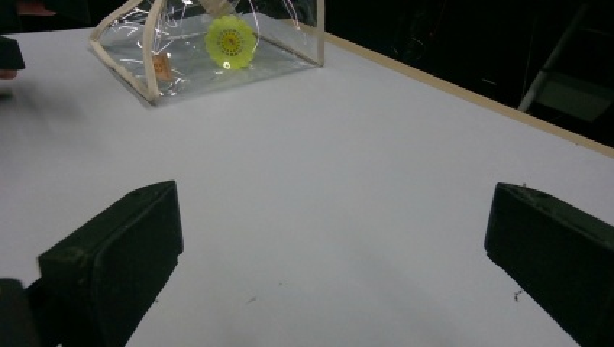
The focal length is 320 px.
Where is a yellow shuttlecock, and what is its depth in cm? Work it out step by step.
Location: (229, 38)
Edge pixels: (206, 42), (255, 42)
Size in pixels = 255 - 206 = 49 px
Physical size: about 6.4 cm
Distance = focal length * physical size / size in pixels = 320 * 6.4 / 49 = 41.8 cm
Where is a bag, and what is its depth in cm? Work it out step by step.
Location: (184, 46)
Edge pixels: (94, 51), (323, 51)
Size in pixels = 323 - 94 = 229 px
Physical size: about 30.6 cm
Distance = focal length * physical size / size in pixels = 320 * 30.6 / 229 = 42.8 cm
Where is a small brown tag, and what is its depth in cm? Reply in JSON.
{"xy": [161, 60], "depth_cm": 34.5}
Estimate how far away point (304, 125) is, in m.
0.33
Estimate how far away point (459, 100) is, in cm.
41.3
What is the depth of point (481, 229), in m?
0.23
